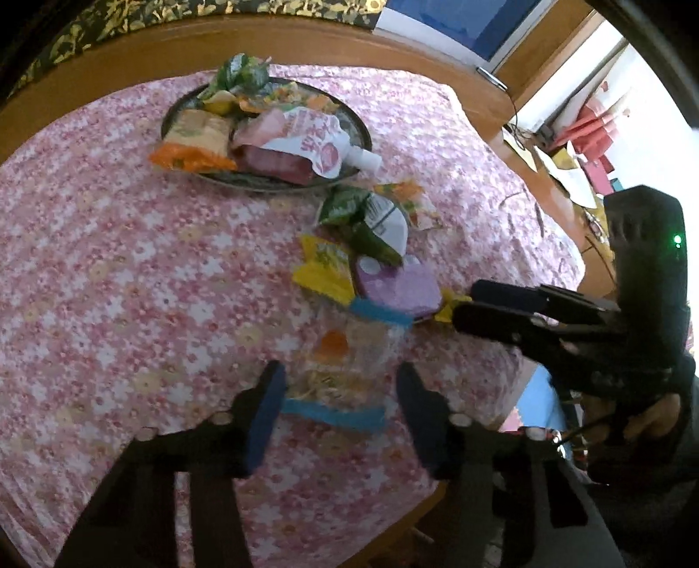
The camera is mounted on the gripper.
From this vantage point, how far off is the dark round tray at (362, 131)? -> 0.208 metres
Between the white spouted pouch at (314, 140) and pixel (354, 455), which is further from where the shot was taken? -> the white spouted pouch at (314, 140)
From where the camera sits, does pixel (171, 234) lie nearer than pixel (547, 260)? (yes/no) -> yes
Give the depth of pixel (404, 450) relative to the camera. -> 0.111 metres
Tell me how far into the scene pixel (347, 240) sits, measured from the camera. -> 0.158 metres
Quick one: depth of pixel (363, 196)? -> 0.145 metres
